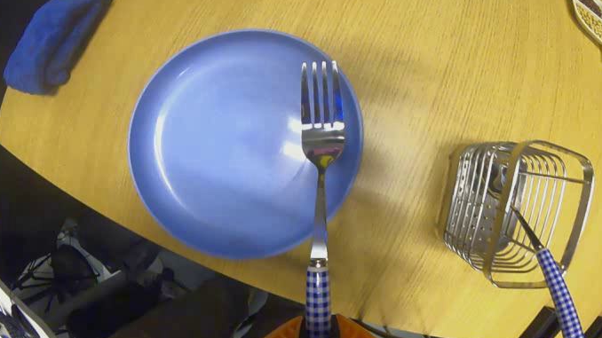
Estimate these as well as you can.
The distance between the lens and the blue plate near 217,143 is twenty-five centimetres.
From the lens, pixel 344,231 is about twenty-five centimetres away.
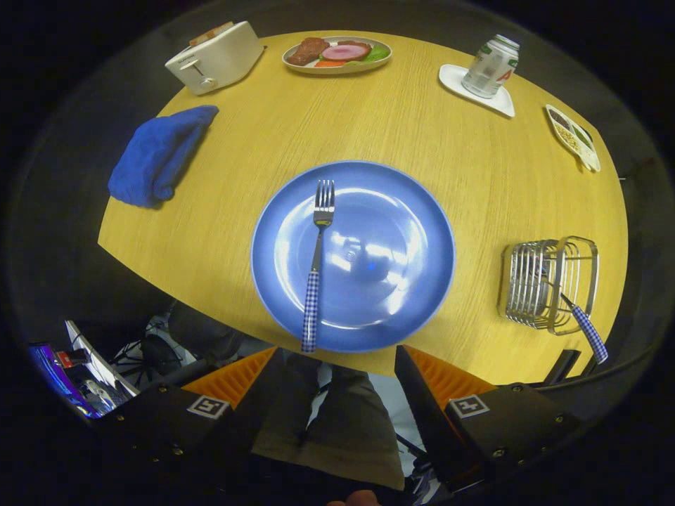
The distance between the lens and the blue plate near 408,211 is twenty-three centimetres.
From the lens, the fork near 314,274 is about twenty-three centimetres away.
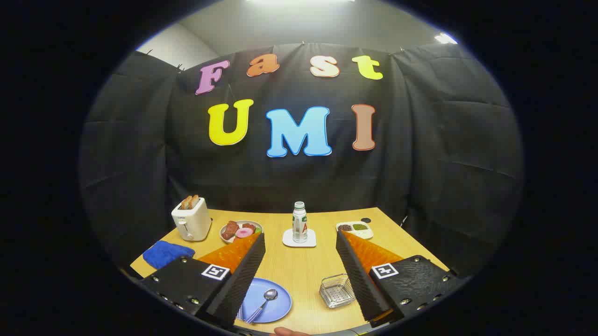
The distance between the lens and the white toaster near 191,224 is forty-seven centimetres.
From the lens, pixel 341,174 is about eighty-seven centimetres away.
